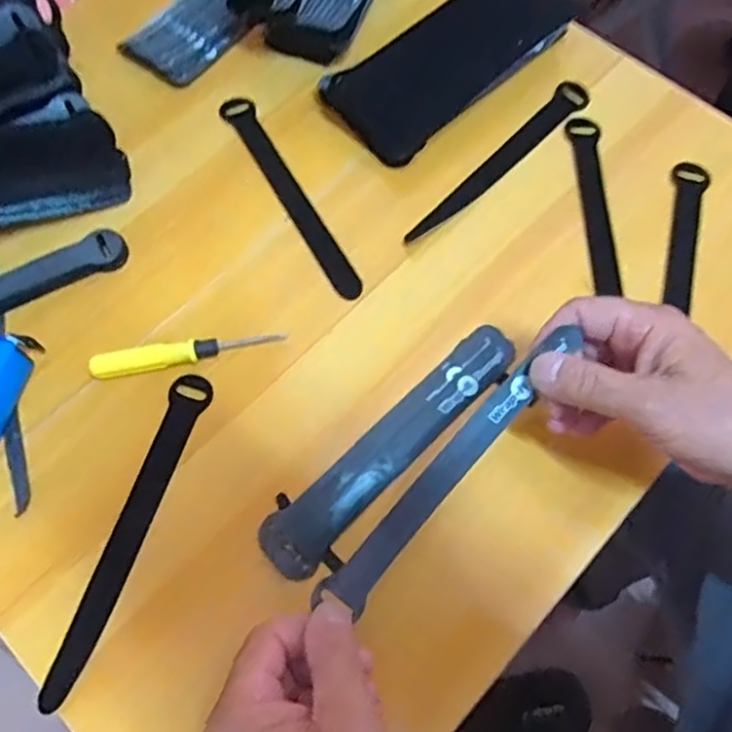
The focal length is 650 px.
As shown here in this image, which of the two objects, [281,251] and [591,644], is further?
[591,644]

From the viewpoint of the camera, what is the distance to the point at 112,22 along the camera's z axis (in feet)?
1.89

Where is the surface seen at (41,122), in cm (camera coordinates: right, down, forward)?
(-22.3, -16.8, 44.8)

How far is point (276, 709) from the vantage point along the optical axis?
0.903 ft

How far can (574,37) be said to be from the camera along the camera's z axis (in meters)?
0.51

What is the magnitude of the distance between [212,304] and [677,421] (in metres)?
0.28

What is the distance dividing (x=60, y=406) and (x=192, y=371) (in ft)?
0.28

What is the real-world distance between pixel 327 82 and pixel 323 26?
0.126 feet

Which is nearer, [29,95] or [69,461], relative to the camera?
[69,461]

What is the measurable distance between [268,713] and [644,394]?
22.0cm

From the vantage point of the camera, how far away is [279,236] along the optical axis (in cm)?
45.8

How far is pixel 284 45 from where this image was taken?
520mm

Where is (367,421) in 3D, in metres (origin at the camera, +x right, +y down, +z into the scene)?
(0.001, 0.036, 0.415)

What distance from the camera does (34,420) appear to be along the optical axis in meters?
0.41

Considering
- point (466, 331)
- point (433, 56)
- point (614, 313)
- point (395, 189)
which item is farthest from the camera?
point (433, 56)

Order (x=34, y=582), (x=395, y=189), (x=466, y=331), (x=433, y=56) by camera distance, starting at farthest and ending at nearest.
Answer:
(x=433, y=56) > (x=395, y=189) > (x=466, y=331) > (x=34, y=582)

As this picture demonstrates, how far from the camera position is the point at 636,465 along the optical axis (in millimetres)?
386

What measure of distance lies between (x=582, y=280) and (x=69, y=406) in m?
0.35

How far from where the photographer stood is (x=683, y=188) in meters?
0.48

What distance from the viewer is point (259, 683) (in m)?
0.29

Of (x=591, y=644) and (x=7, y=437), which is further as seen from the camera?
(x=591, y=644)

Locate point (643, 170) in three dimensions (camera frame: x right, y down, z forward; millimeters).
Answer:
(205, -144, 482)

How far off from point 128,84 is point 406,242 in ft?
0.97
